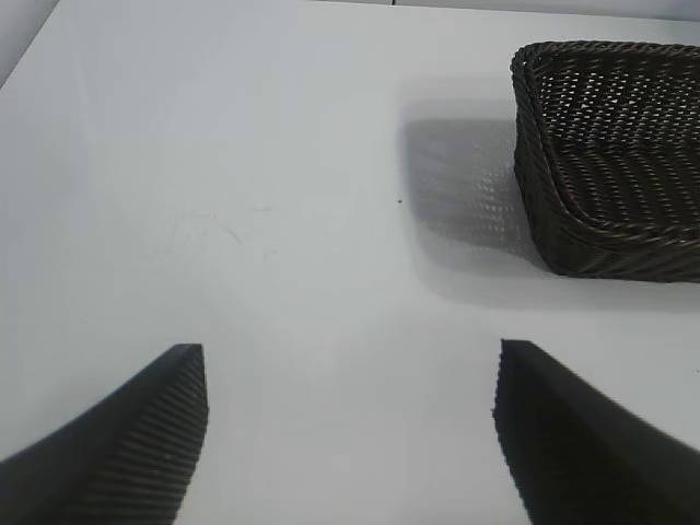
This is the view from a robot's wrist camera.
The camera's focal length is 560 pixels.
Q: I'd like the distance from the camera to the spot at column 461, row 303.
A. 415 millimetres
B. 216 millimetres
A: A.
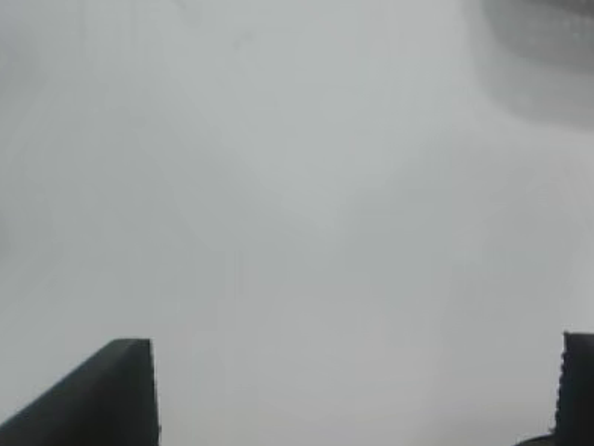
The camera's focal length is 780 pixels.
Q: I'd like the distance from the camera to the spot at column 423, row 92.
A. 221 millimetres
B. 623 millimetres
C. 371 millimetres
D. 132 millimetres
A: C.
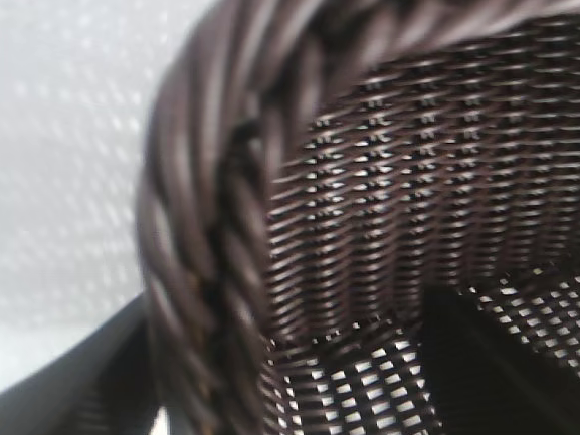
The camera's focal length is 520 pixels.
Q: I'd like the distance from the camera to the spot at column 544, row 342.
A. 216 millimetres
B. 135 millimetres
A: A.
